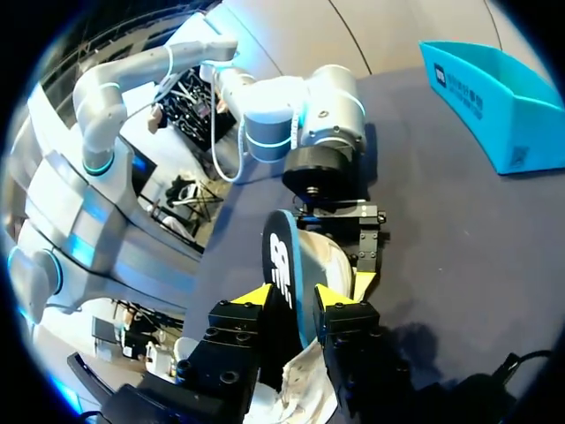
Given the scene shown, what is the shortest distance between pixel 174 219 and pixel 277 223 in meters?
1.702

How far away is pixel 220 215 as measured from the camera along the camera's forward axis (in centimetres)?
49.0

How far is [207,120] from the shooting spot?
110.8 cm

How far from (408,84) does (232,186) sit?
63.8 cm

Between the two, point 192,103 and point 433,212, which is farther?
point 192,103

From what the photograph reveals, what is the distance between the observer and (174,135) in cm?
238.2

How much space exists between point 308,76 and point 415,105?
1.558m

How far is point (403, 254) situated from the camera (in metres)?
0.199

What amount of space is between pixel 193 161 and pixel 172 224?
1788mm

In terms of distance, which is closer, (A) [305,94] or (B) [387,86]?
(A) [305,94]

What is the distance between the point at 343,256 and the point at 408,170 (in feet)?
0.641

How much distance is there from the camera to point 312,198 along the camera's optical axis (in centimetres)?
20.0

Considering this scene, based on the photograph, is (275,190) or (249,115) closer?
(249,115)

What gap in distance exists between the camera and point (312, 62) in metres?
1.261

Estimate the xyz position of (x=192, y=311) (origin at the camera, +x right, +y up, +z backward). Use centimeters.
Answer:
(-24.4, -22.3, -35.1)

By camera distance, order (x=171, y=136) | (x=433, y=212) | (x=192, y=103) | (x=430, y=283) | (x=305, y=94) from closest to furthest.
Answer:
(x=430, y=283) → (x=433, y=212) → (x=305, y=94) → (x=192, y=103) → (x=171, y=136)

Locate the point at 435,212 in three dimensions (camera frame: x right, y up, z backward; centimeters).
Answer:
(19.0, 0.6, -19.8)

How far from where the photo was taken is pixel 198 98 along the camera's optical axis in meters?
1.039

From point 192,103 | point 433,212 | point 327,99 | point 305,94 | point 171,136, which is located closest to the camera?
point 433,212

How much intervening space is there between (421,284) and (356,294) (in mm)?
83

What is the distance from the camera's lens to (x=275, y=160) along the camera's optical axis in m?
0.383

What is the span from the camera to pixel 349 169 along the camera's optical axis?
0.173 meters

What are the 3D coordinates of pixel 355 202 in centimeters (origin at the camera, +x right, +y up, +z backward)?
(6.6, 1.6, -19.7)
